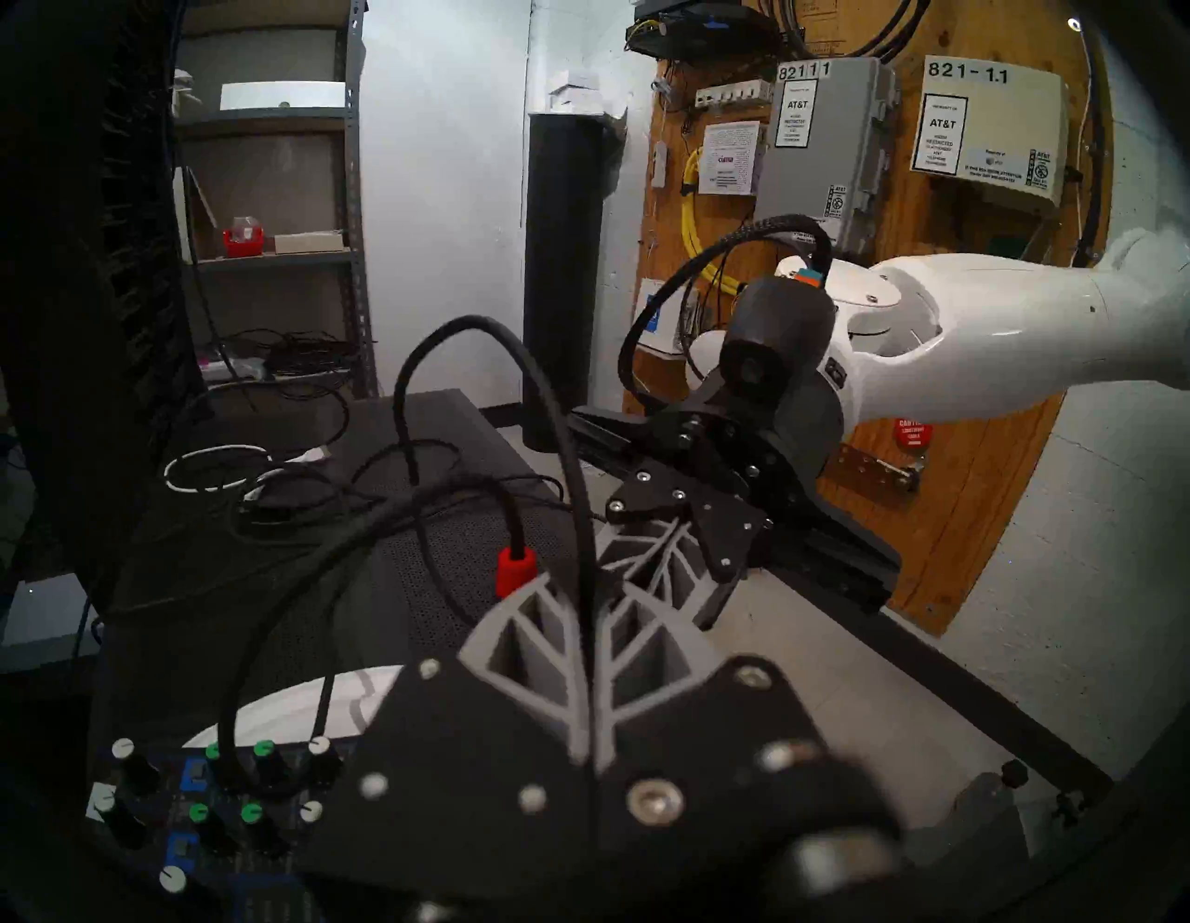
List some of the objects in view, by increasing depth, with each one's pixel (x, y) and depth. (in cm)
gray utility box: [827, 160], 77.7 cm
white power strip: [754, 91], 91.5 cm
white box: [295, 94], 95.4 cm
metal shelf: [287, 120], 99.9 cm
white box: [730, 159], 104.7 cm
metal shelf: [266, 261], 107.8 cm
white box: [328, 241], 117.6 cm
yellow cable: [730, 285], 119.3 cm
white box: [660, 337], 137.5 cm
black cylinder: [564, 215], 153.4 cm

